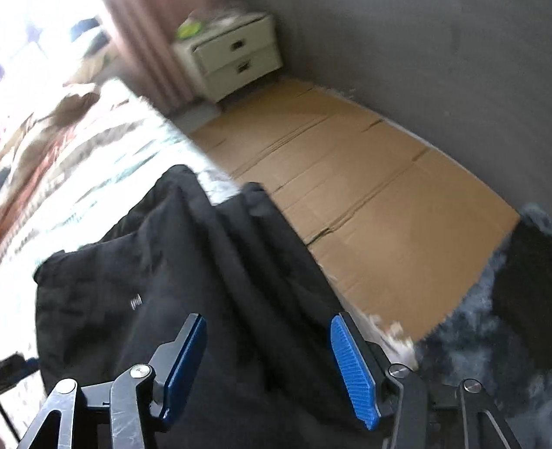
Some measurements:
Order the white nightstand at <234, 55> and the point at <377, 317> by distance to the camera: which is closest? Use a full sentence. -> Looking at the white nightstand at <234, 55> and the point at <377, 317>, the camera sits closer to the point at <377, 317>.
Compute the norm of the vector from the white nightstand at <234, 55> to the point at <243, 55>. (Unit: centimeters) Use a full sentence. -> The actual distance between the white nightstand at <234, 55> and the point at <243, 55> is close to 5.1cm.
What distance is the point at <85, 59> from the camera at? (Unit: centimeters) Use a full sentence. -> The distance from the camera to the point at <85, 59> is 102.6cm.
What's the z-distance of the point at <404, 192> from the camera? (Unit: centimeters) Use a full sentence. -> The point at <404, 192> has a depth from the camera of 78.0cm.
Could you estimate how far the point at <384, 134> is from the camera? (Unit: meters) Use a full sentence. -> The distance from the camera to the point at <384, 134> is 0.944m.
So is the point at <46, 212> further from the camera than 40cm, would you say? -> yep
